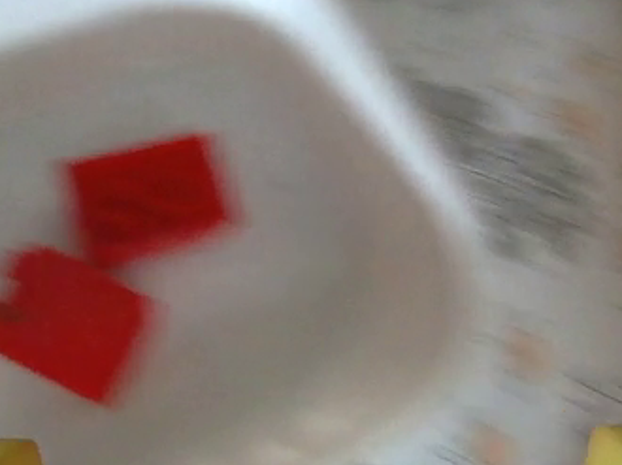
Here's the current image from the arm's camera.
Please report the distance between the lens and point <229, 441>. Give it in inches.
9.0 inches

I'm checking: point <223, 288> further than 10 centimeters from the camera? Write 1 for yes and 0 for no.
1

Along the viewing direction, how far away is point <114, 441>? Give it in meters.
0.222 meters

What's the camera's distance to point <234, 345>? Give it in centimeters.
23.6 centimeters

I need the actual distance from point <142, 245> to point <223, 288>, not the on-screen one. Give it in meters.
0.035 meters

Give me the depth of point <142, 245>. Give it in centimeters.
21.8 centimeters

